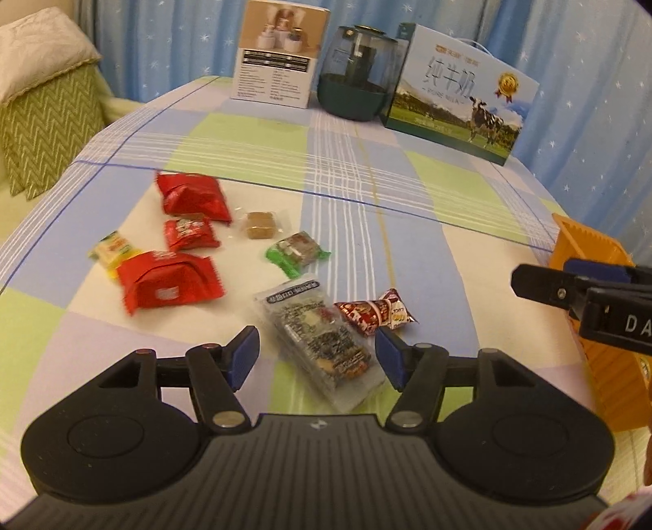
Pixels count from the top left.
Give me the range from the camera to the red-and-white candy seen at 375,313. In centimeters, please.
18.5 cm

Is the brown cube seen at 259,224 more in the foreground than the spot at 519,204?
yep

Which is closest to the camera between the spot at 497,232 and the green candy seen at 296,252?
the green candy seen at 296,252

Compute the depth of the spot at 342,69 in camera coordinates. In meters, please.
0.446 m

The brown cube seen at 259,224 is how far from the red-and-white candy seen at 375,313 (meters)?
0.111 m

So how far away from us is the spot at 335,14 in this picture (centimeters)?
60.1 cm

